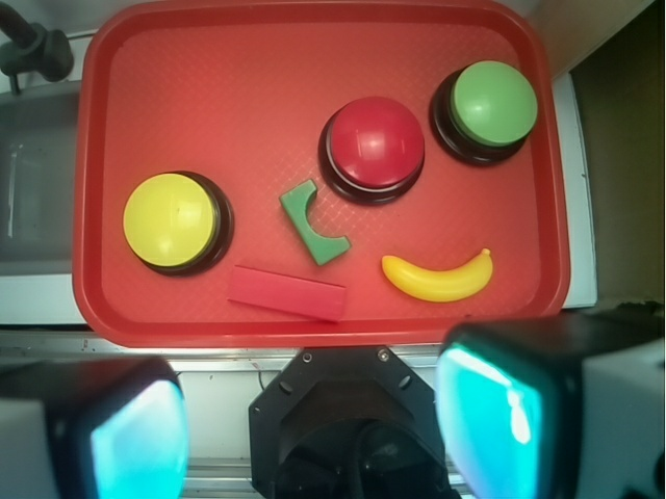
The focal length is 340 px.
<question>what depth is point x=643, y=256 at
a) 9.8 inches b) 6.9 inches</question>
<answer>a) 9.8 inches</answer>
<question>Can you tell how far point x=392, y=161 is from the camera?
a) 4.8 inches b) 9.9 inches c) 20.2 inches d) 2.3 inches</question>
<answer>b) 9.9 inches</answer>
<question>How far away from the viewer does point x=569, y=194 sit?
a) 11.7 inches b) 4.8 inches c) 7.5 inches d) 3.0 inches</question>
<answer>a) 11.7 inches</answer>
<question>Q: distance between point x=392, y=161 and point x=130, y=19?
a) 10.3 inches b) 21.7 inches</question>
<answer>a) 10.3 inches</answer>
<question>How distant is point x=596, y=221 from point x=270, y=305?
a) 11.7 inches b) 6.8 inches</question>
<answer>a) 11.7 inches</answer>
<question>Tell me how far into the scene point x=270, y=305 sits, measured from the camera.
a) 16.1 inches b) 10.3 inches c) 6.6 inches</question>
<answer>b) 10.3 inches</answer>
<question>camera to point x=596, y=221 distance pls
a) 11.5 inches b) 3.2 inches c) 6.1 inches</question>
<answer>a) 11.5 inches</answer>
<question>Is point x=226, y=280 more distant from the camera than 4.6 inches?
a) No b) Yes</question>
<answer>b) Yes</answer>
